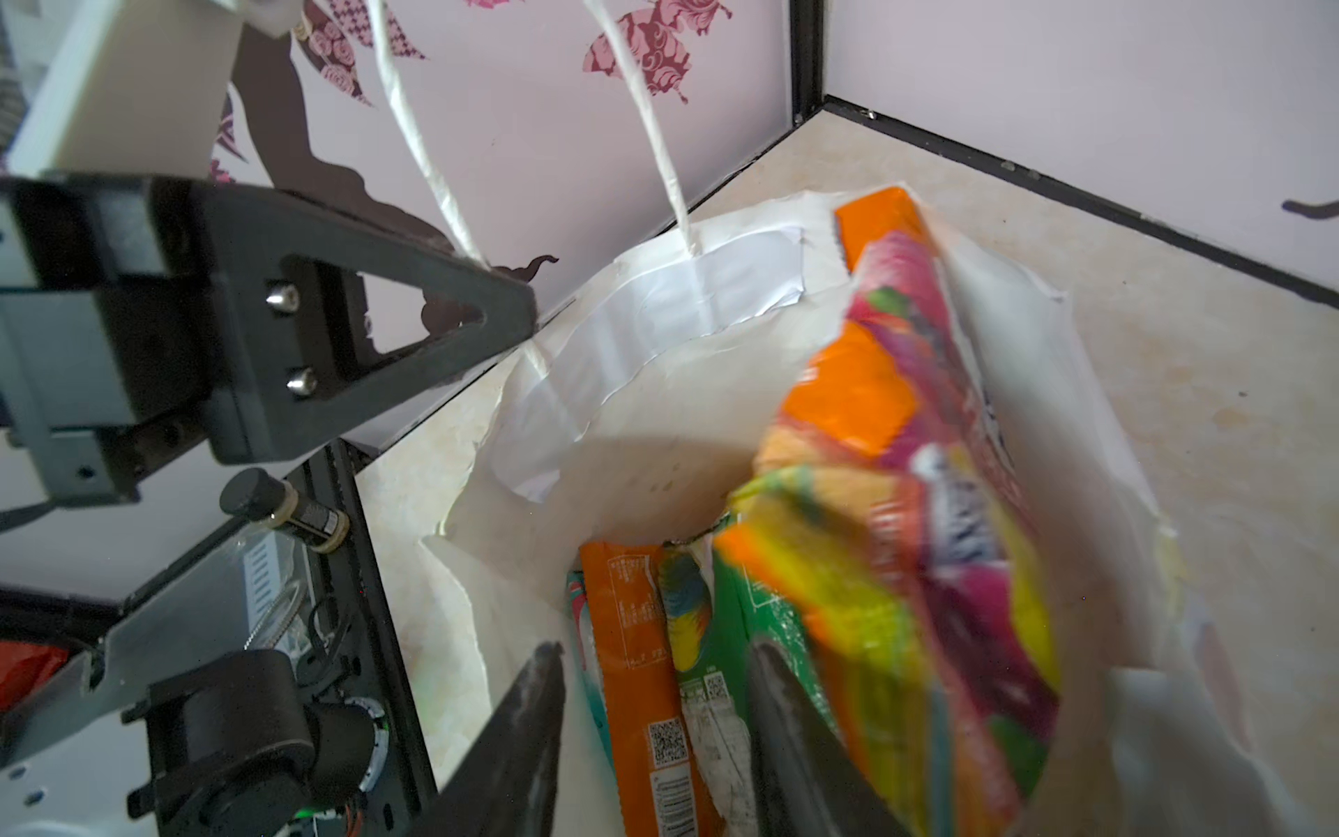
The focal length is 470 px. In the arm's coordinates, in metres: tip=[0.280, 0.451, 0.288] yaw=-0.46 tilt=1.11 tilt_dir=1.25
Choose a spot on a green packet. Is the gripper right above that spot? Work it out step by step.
Green packet: at (713, 649)
Going straight down, the gripper lands at: (730, 716)
Error right in the image ≈ -0.005 m
Error up in the image ≈ 0.021 m
Image right, in the arm's axes = (cos(yaw), sin(yaw)) = (cos(-0.46), sin(-0.46)) = (0.896, -0.444)
Image up, in the arm's axes = (-sin(yaw), cos(yaw)) = (0.444, 0.896)
Move = error right × image right + error up × image up = -0.005 × (0.896, -0.444) + 0.021 × (0.444, 0.896) = (0.005, 0.021) m
Goal = tip + move = (0.280, 0.451) + (0.005, 0.021) = (0.285, 0.472) m
Distance to move = √(0.005² + 0.021²) = 0.022 m
Lined up (within 0.02 m)? 0.022 ≥ 0.02, so no
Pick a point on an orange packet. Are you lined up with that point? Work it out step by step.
Orange packet: at (667, 806)
Going straight down, the gripper lands at: (730, 716)
Error right in the image ≈ -0.032 m
Error up in the image ≈ -0.027 m
Image right, in the arm's axes = (cos(yaw), sin(yaw)) = (cos(-0.46), sin(-0.46)) = (0.896, -0.444)
Image up, in the arm's axes = (-sin(yaw), cos(yaw)) = (0.444, 0.896)
Move = error right × image right + error up × image up = -0.032 × (0.896, -0.444) + (-0.027) × (0.444, 0.896) = (-0.041, -0.010) m
Goal = tip + move = (0.280, 0.451) + (-0.041, -0.010) = (0.239, 0.441) m
Distance to move = √((-0.041)² + (-0.010)²) = 0.042 m
Lined up (within 0.02 m)? 0.042 ≥ 0.02, so no
